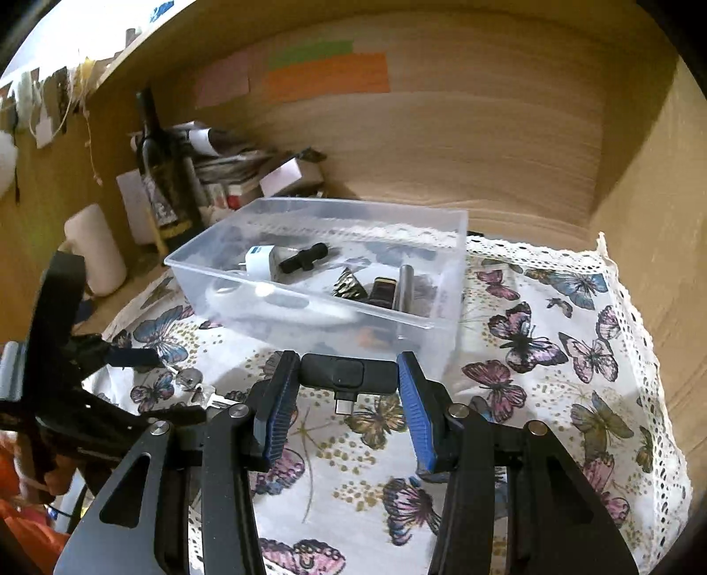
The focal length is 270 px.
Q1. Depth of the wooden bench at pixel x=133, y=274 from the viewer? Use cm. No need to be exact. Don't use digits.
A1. thirty-eight centimetres

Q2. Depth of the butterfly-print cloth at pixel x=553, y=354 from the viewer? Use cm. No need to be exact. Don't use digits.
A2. eighteen centimetres

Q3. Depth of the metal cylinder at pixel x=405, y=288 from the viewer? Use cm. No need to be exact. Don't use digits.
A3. twenty-five centimetres

